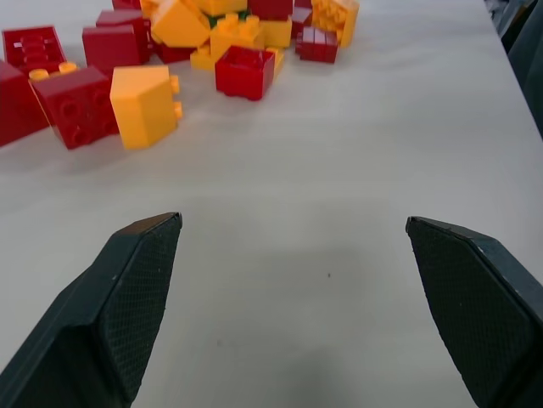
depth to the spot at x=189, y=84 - 0.22 m
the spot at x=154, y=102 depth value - 0.16 m
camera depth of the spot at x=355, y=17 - 0.26 m
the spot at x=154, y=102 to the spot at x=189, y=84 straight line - 0.07 m
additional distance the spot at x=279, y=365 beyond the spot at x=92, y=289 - 0.04 m
